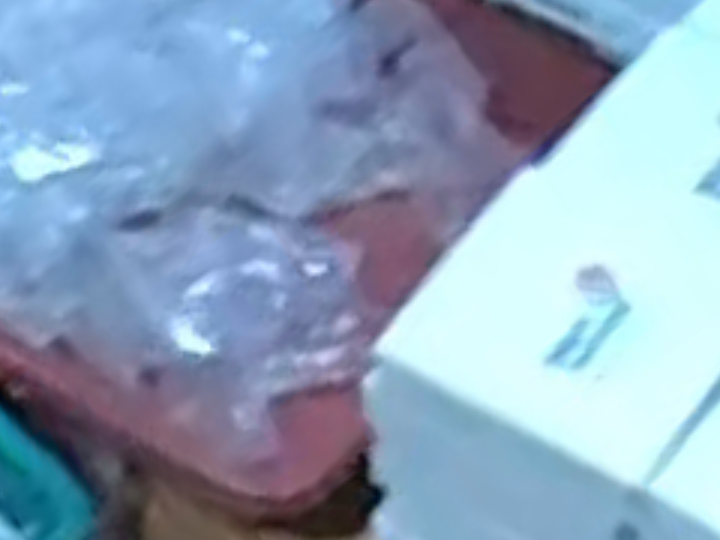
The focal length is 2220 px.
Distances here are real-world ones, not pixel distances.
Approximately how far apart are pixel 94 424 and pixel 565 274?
0.19 metres

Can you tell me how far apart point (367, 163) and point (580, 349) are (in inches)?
9.65

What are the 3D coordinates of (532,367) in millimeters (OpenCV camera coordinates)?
(48, 27, 619)

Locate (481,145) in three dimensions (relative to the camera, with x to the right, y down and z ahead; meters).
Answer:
(0.048, -0.049, 0.875)

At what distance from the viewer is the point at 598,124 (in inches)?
27.38

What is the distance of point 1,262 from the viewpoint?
0.78 m

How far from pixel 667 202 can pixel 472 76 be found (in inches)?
8.50

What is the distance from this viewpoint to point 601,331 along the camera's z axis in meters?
0.63

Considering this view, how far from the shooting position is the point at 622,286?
643 millimetres

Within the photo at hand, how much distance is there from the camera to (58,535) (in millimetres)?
718

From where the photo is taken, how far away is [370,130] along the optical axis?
0.85m

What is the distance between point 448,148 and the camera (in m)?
0.86

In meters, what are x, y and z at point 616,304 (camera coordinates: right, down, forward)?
(0.073, 0.010, 0.637)

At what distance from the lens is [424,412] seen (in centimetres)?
64.2

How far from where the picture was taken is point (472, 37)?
87.2 cm

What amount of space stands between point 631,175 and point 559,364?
0.272ft
